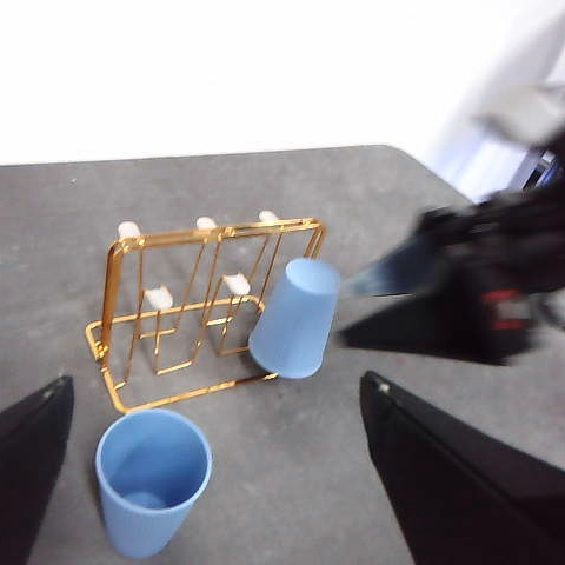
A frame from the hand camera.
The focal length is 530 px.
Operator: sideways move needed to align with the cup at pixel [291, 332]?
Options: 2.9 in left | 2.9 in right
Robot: 2.9 in right
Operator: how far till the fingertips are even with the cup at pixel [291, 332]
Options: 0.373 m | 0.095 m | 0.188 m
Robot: 0.373 m
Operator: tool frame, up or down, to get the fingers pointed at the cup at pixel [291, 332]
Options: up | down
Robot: down
